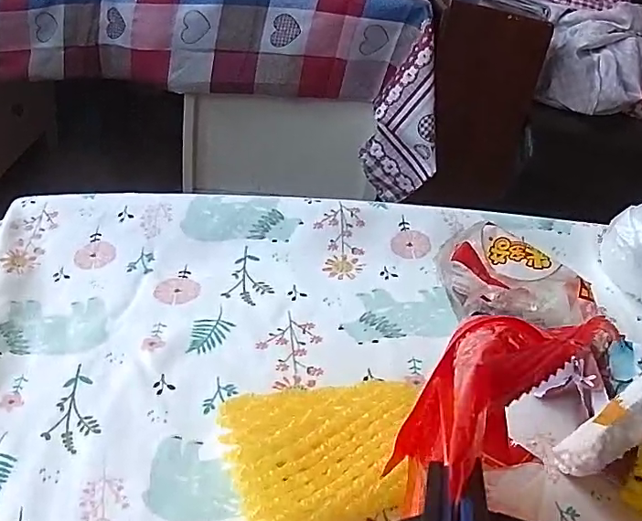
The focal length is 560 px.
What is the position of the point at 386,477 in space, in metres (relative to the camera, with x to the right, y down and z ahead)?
(0.020, 0.072, 0.178)

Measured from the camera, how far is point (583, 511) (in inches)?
7.48

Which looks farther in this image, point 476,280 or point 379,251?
point 379,251

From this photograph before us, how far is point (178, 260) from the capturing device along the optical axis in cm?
29.8

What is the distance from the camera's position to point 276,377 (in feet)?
0.783

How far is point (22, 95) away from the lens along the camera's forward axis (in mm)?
1220

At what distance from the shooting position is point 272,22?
2.880 feet

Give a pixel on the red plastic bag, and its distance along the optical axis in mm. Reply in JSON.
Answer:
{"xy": [492, 396], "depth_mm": 129}

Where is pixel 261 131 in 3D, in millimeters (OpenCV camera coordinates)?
(-117, -238, 1026)

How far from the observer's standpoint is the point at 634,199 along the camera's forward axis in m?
0.945

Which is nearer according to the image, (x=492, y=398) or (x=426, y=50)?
(x=492, y=398)

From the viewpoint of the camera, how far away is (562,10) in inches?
45.27

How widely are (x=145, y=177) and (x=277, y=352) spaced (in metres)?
1.202

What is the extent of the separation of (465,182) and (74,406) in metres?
0.863

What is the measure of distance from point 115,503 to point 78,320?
10.2cm

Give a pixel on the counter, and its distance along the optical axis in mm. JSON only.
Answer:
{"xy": [94, 448], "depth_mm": 199}

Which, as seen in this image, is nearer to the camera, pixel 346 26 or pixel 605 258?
pixel 605 258

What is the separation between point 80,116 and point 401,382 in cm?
151.5

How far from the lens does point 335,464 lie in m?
0.181
